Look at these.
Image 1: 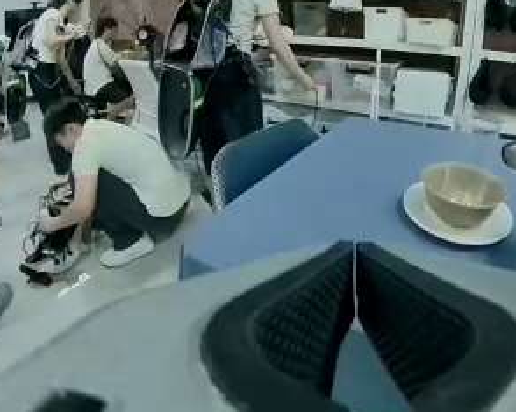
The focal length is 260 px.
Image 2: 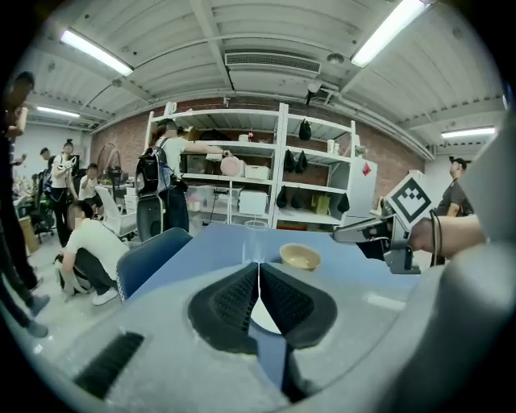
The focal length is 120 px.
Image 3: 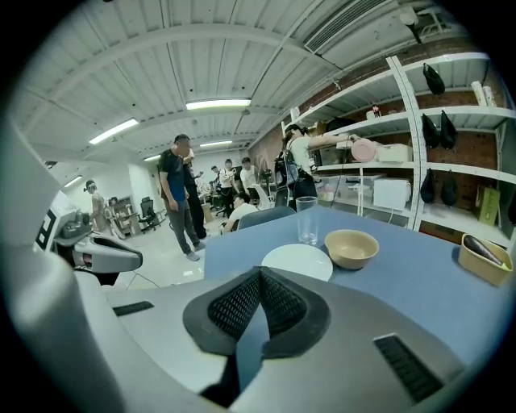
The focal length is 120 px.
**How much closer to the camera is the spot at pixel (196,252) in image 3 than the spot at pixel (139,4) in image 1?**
1.321 metres

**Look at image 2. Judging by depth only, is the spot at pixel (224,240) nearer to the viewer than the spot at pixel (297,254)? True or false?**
False

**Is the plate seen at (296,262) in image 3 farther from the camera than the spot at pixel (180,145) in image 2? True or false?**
False

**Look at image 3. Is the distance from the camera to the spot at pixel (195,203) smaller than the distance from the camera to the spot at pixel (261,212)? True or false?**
False

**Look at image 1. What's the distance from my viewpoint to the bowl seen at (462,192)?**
0.288 metres

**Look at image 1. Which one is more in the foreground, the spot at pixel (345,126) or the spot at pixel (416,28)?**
The spot at pixel (345,126)

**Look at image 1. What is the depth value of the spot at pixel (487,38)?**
1.158 metres

